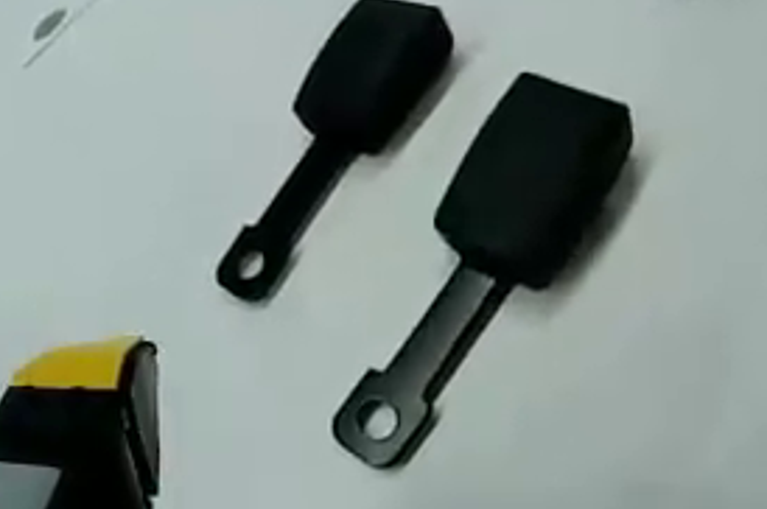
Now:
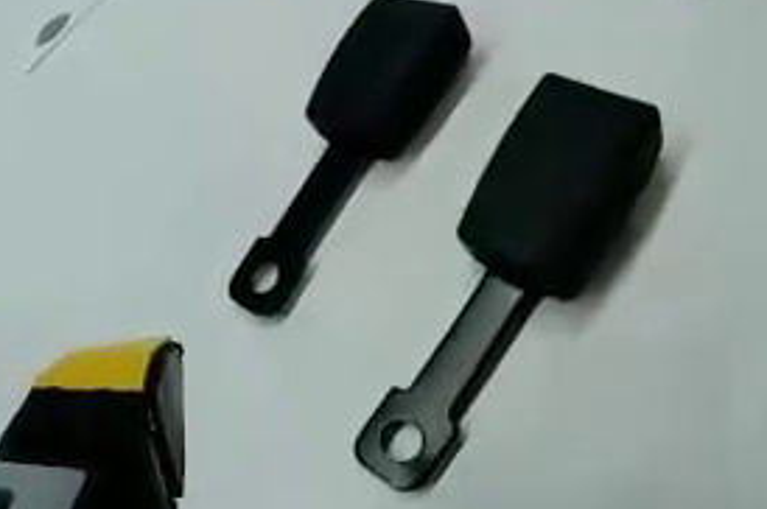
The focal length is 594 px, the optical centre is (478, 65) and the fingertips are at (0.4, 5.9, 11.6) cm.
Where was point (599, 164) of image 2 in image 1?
[570, 159]
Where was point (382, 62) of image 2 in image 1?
[366, 61]
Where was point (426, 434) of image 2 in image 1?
[401, 414]
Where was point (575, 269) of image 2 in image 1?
[547, 259]
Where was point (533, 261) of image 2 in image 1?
[506, 251]
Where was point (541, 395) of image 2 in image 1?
[514, 379]
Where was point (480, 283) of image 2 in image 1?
[454, 272]
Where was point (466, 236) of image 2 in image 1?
[442, 226]
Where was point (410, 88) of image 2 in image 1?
[393, 85]
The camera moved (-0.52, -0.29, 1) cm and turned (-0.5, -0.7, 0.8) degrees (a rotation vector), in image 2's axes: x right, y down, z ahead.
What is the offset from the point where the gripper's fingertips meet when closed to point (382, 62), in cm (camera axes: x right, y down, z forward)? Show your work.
In image 1: (366, 61)
Lens distortion: small
Corrected for the turn = (366, 61) rotated by (0.5, 0.7, -0.8) degrees = (373, 57)
Disparity in x = 373 - 382 = -9 px, too small to triangulate
Estimated depth ≈ 25.3 cm
Right of the camera = (x - centre x) × depth / focal length = (382 - 478) × 25.3 / 594 = -4.1 cm
Down from the camera = (y - centre y) × depth / focal length = (62 - 65) × 25.3 / 594 = -0.1 cm
From the fingertips = (right, down, depth) - fingertips = (-4.1, -0.1, 25.3) - (0.4, 5.9, 11.6) = (-4.5, -6.0, 13.7) cm
If I closed now, would that point be between the fingertips? no
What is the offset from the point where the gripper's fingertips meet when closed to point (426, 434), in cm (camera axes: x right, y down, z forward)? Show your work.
In image 1: (401, 414)
Lens distortion: too large to triangulate
Estimated depth ≈ 16.3 cm
Right of the camera ≈ -1.6 cm
Down from the camera ≈ 11.8 cm
From the fingertips = (right, down, depth) - fingertips = (-1.6, 11.8, 16.3) - (0.4, 5.9, 11.6) = (-2.0, 5.9, 4.7) cm
If I closed now, would that point be between the fingertips? no
